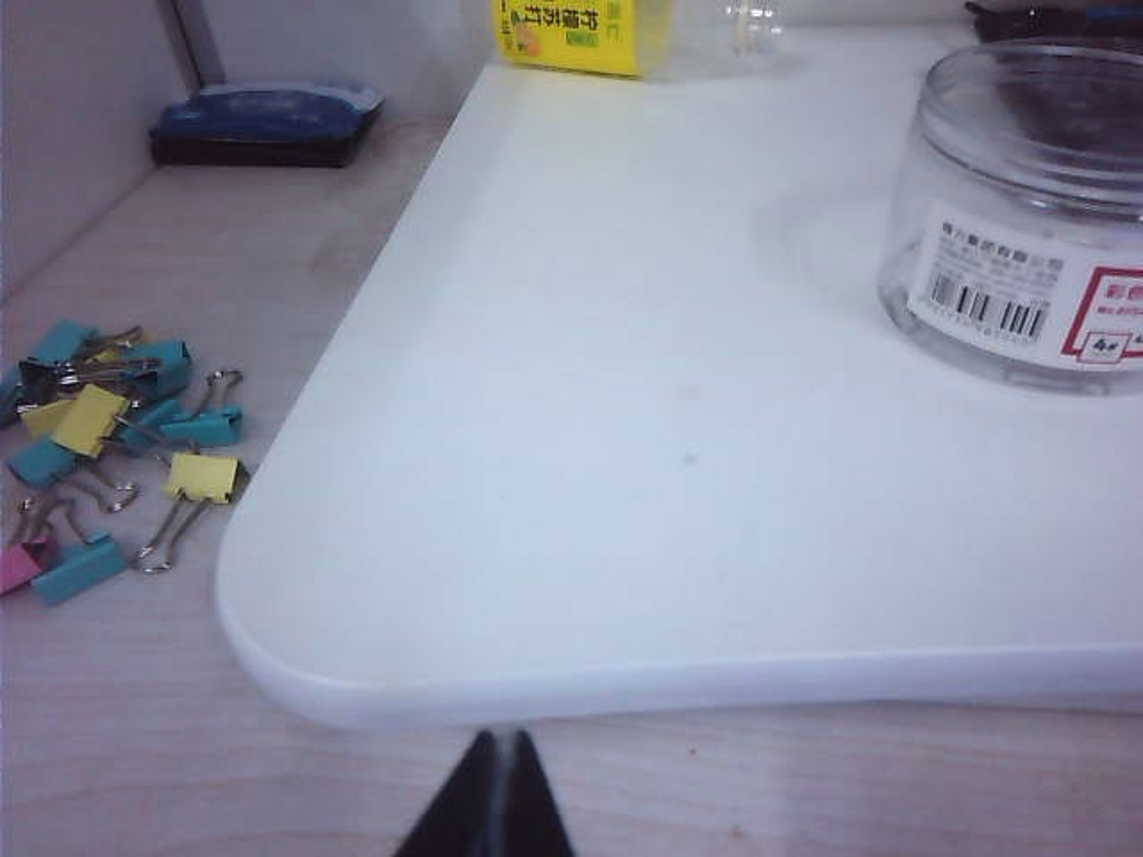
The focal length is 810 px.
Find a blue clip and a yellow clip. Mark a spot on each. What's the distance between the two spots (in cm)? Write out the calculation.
Blue clip: at (41, 463), depth ~ 29.4 cm
Yellow clip: at (93, 411), depth ~ 30.4 cm
Difference across the image ~ 2.3 cm
Depth difference = 30.4 - 29.4 = 1.0 cm
Distance = sqrt(difference across the image**2 + depth difference**2) = sqrt(2.3**2 + 1.0**2) = 2.5 cm
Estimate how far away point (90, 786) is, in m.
0.221
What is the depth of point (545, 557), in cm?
19.9
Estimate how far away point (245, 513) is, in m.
0.217
